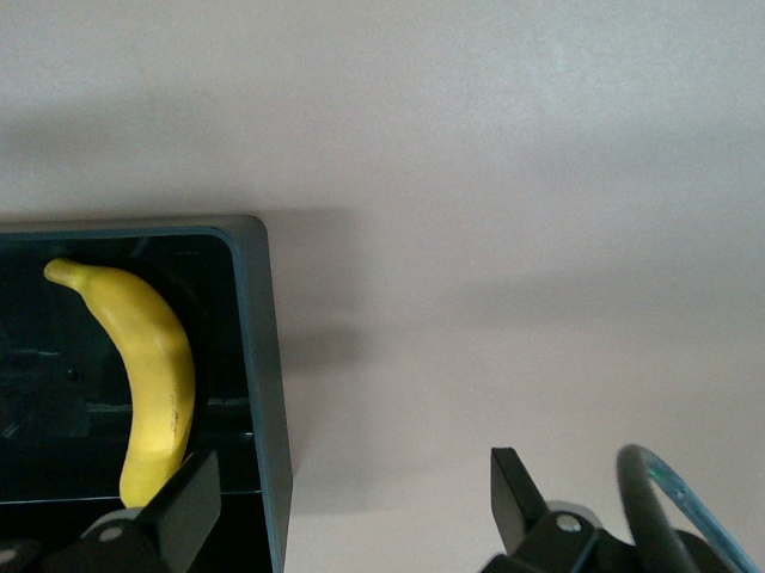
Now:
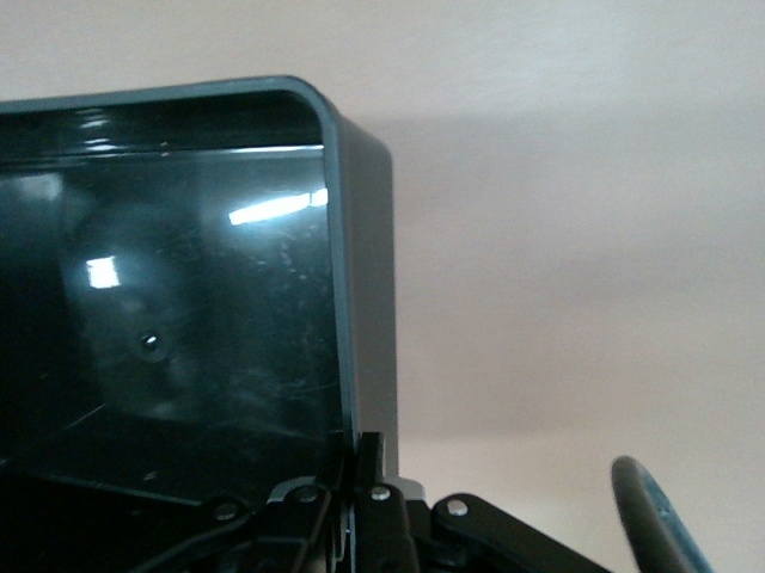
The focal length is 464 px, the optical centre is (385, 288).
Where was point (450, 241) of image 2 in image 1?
[608, 231]
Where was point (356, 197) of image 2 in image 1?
moved
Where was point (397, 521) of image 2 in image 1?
on the gripper
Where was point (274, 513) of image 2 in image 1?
on the gripper
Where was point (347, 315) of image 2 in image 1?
moved
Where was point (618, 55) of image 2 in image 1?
out of view
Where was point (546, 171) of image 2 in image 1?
[719, 154]
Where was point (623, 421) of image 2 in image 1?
out of view
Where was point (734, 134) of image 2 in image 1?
out of view
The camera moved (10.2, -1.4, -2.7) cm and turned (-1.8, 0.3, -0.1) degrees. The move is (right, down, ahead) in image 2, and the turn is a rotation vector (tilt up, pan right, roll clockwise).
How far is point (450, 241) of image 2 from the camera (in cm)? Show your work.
Same point in image 1: (608, 231)
Lens distortion: small
Corrected for the turn = (608, 231) rotated by (1.8, -0.3, 0.1) degrees = (606, 217)
Shift in x = 606 − 450 = 156 px
Pixels from centre = 606 − 385 = 221 px
Depth = (focal length × move right − pixels from centre × move ahead) ÷ shift = (464 × 10.2 − 221 × (-2.7)) ÷ 156 = (4732.8 − (-596.7)) ÷ 156 = 5329.5 ÷ 156 = 34.2 cm
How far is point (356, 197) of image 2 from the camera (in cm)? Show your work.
Same point in image 1: it moved, so can't triangulate
Depth by eye ≈ 13.8 cm
